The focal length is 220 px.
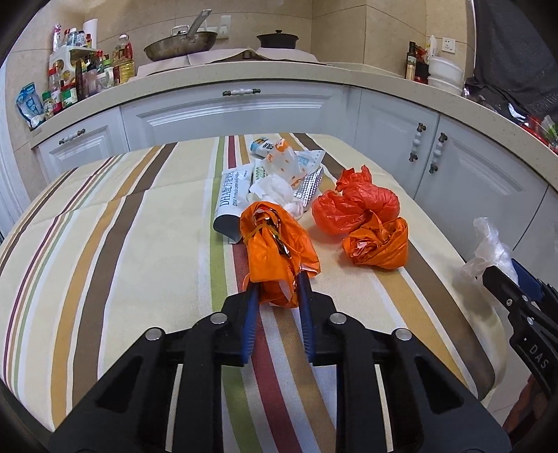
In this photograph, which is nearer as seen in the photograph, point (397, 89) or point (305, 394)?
point (305, 394)

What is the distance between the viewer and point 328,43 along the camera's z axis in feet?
2.605

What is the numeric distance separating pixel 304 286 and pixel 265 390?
0.066 m

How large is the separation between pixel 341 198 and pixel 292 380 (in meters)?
0.143

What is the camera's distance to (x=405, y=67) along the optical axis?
0.704 metres

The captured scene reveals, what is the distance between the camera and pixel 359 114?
674 mm

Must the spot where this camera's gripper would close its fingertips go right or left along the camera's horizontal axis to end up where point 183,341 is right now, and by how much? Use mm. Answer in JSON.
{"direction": "left", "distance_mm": 38}

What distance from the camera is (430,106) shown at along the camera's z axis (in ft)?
1.248

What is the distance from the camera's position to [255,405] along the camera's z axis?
86 millimetres

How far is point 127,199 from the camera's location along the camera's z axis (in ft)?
0.762

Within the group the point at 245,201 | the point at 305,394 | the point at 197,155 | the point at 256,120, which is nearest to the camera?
the point at 305,394

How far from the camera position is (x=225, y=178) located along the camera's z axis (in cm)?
22.7

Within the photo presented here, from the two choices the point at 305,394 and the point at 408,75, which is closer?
the point at 305,394

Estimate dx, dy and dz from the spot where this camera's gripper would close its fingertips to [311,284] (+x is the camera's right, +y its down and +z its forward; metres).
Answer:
(0.024, 0.008, 0.021)

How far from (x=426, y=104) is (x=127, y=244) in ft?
2.148

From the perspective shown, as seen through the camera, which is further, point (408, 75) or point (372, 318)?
point (408, 75)

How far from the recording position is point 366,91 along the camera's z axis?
1.961 feet

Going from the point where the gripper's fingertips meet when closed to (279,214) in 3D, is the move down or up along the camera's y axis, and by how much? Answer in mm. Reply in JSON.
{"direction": "up", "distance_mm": 42}

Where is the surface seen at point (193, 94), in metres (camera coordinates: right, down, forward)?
(-0.255, -0.389, 0.515)

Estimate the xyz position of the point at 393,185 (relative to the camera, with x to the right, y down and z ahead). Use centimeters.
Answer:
(16.3, -5.7, 27.5)

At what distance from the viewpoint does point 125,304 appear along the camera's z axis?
126 millimetres

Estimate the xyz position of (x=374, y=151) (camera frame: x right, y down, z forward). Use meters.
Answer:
(0.327, -0.257, 0.666)

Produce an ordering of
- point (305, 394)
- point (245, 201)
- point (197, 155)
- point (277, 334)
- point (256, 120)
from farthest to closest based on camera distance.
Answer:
point (256, 120), point (197, 155), point (245, 201), point (277, 334), point (305, 394)

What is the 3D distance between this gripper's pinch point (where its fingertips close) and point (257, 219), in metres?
0.041

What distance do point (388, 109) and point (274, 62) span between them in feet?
1.245

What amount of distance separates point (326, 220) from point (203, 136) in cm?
59.4

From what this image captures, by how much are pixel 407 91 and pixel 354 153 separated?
319 millimetres
